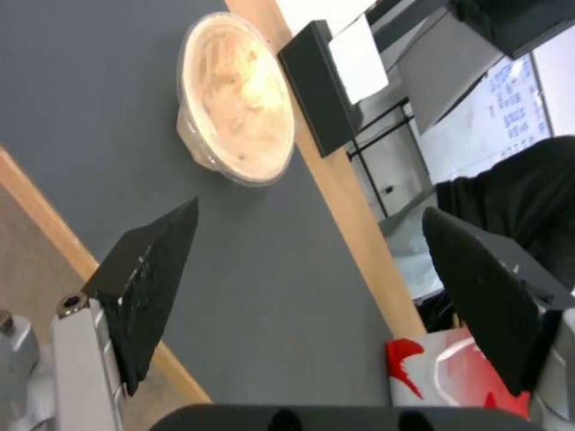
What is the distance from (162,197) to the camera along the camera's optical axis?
282 millimetres

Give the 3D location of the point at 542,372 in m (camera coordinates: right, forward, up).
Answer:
(0.066, 0.074, -0.029)

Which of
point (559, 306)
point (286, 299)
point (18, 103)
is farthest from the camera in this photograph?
point (286, 299)

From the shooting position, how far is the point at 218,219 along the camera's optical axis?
0.336 metres

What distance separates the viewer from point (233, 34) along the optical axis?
35.3 cm

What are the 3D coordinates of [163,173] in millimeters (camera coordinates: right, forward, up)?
(-121, 290, 35)

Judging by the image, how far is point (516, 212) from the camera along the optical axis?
44.08 inches

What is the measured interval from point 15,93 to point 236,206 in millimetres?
215

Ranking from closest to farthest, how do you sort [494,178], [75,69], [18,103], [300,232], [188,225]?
1. [188,225]
2. [18,103]
3. [75,69]
4. [300,232]
5. [494,178]

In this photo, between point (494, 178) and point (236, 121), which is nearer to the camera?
point (236, 121)

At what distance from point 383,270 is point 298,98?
0.418 meters

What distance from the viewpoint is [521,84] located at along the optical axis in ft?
8.009

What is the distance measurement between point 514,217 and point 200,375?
1.300 metres

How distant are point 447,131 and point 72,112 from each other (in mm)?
3113

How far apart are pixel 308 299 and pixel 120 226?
0.280 metres

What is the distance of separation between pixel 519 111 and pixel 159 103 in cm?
313.9

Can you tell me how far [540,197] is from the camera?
42.25 inches

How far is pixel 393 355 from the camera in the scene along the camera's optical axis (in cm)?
63.0

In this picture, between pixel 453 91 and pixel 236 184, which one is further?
pixel 453 91

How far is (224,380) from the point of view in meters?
0.285

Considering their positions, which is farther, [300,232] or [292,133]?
[300,232]

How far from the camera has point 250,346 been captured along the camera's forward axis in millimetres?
323

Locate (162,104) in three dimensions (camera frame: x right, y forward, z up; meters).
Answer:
(-0.132, 0.312, 0.093)
